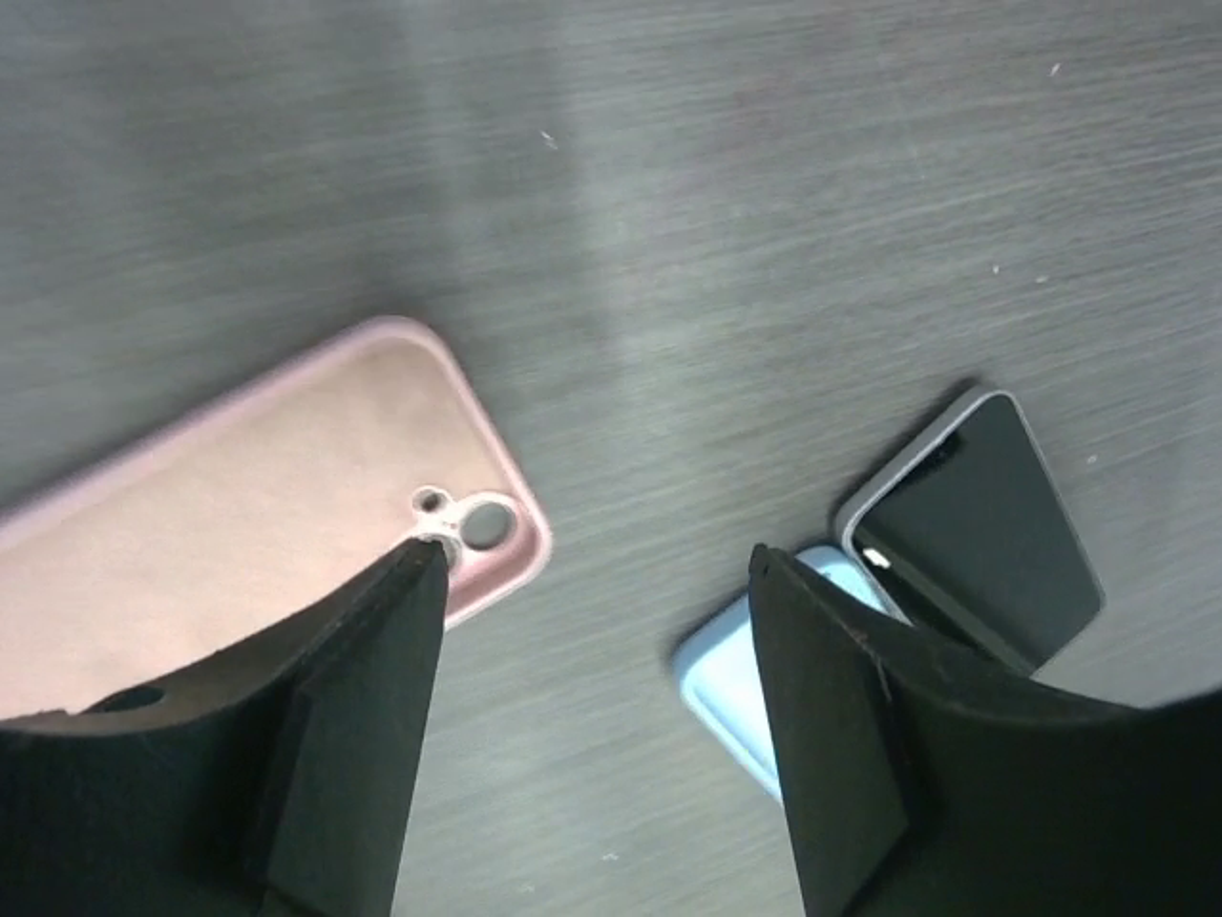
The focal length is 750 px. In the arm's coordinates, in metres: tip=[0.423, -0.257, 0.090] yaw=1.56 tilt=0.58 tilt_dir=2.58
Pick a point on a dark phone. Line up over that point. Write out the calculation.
Dark phone: pixel (969, 543)
Spot straight below the gripper: (518, 442)
Error right in the picture ~ 0.170 m
Error up in the picture ~ -0.061 m
Picture right, in the arm's axes = (cos(yaw), sin(yaw)) = (cos(1.56), sin(1.56)) = (0.011, 1.000)
Picture up, in the arm's axes = (-sin(yaw), cos(yaw)) = (-1.000, 0.011)
Move = error right * picture right + error up * picture up = 0.170 * (0.011, 1.000) + (-0.061) * (-1.000, 0.011) = (0.063, 0.169) m
Goal = tip + move = (0.423, -0.257) + (0.063, 0.169) = (0.486, -0.088) m
Length of the move = sqrt(0.063**2 + 0.169**2) = 0.180 m
Lined up before moving (within 0.02 m)? 0.180 >= 0.02, so no
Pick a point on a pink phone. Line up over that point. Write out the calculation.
Pink phone: pixel (184, 545)
Spot straight below the gripper: (518, 442)
Error right in the picture ~ -0.087 m
Error up in the picture ~ -0.016 m
Picture right, in the arm's axes = (cos(yaw), sin(yaw)) = (cos(1.56), sin(1.56)) = (0.011, 1.000)
Picture up, in the arm's axes = (-sin(yaw), cos(yaw)) = (-1.000, 0.011)
Move = error right * picture right + error up * picture up = -0.087 * (0.011, 1.000) + (-0.016) * (-1.000, 0.011) = (0.015, -0.087) m
Goal = tip + move = (0.423, -0.257) + (0.015, -0.087) = (0.438, -0.344) m
Length of the move = sqrt(0.015**2 + (-0.087)**2) = 0.088 m
Lined up before moving (within 0.02 m)? 0.088 >= 0.02, so no
